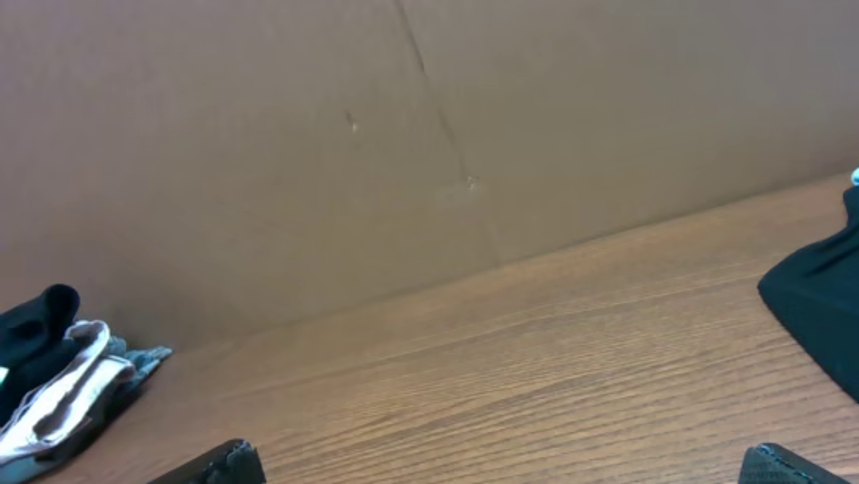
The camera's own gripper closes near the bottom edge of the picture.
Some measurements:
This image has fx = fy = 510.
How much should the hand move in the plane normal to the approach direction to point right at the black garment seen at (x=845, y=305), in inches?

right by 9 in, down by 4 in

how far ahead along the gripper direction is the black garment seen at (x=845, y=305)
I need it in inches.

10 in

